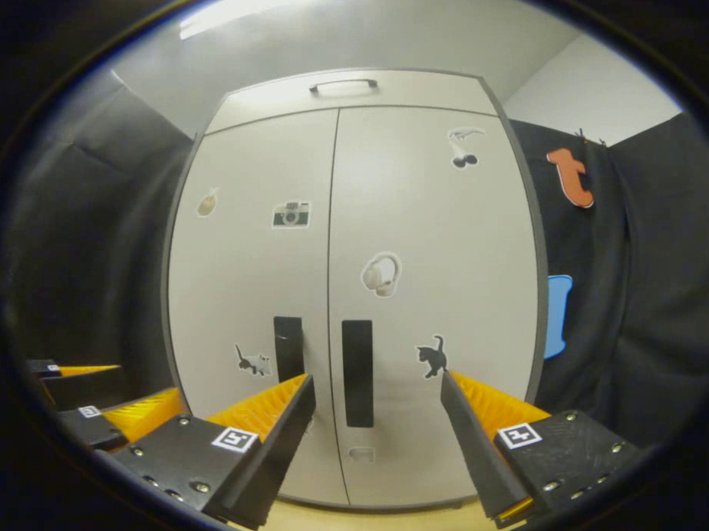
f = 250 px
Prompt: is the spot at (573,349) nearer to camera compared to the spot at (368,447)
(A) No
(B) Yes
Response: A

Prompt: Estimate how far from the lens the spot at (332,312) is.
(A) 249 millimeters
(B) 385 millimeters
Response: A

Prompt: Based on this photo, what's the distance between the spot at (443,157) and the spot at (550,257)?
(A) 828 millimeters
(B) 1249 millimeters
(C) 548 millimeters
Response: C

